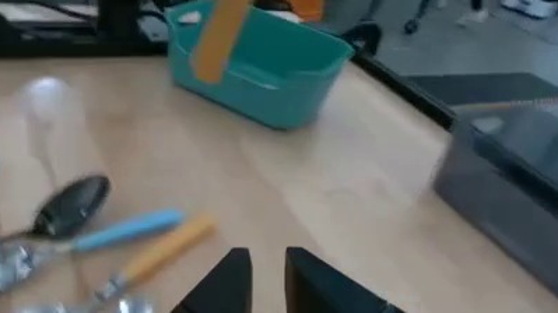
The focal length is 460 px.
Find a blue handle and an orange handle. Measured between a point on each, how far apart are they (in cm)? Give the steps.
Blue handle: at (155, 221), depth ≈ 35.0 cm
Orange handle: at (181, 239), depth ≈ 34.4 cm
Offset across the image ≈ 2.4 cm
Depth offset = 35.0 - 34.4 = 0.6 cm
Total distance = sqrt(offset across the image^2 + depth offset^2) = sqrt(2.4^2 + 0.6^2) = 2.5 cm
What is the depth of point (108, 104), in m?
0.494
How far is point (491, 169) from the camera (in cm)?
41.4
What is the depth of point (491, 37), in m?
4.271
